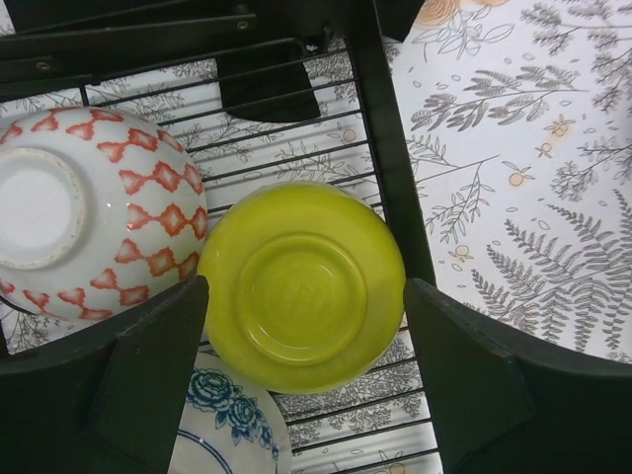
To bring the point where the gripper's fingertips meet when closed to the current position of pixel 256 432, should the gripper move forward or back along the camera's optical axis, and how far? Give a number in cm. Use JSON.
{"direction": "forward", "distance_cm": 3.5}

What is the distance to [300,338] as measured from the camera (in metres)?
0.154

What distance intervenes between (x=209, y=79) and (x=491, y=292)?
21.6cm

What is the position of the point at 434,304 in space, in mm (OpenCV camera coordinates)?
(37, 19, 115)

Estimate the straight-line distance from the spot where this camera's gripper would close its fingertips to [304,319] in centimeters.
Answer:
1.4

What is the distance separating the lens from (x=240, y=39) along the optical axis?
201 millimetres

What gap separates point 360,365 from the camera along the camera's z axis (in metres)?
0.171

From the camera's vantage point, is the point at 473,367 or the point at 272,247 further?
the point at 272,247

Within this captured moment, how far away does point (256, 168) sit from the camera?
0.236 m

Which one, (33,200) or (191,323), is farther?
(33,200)

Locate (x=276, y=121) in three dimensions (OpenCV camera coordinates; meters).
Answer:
(-0.019, -0.072, 0.235)

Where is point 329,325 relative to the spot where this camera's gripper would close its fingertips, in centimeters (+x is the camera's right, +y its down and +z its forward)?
(1.0, 1.6, 0.5)

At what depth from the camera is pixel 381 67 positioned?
172 mm

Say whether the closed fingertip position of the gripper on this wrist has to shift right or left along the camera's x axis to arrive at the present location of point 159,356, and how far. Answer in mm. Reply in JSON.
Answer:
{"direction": "left", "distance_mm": 39}

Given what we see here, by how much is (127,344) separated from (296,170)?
0.550ft

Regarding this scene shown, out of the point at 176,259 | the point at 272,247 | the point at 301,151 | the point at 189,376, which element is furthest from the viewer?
the point at 301,151

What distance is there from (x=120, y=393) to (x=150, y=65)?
0.185 meters

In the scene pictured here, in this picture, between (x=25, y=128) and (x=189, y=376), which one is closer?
(x=189, y=376)

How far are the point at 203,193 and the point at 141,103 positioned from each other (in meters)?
0.080

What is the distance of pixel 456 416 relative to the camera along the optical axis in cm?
9.6

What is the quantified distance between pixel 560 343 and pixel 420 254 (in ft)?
0.444

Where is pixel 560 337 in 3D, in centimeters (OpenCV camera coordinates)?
(15.7, 6.0, 23.9)

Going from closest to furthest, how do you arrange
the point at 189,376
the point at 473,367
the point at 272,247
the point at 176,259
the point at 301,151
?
the point at 473,367
the point at 189,376
the point at 272,247
the point at 176,259
the point at 301,151

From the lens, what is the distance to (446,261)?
0.238 metres

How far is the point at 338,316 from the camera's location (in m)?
0.155

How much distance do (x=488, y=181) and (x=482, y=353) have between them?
183 mm

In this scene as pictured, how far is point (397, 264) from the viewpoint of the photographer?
17.8cm
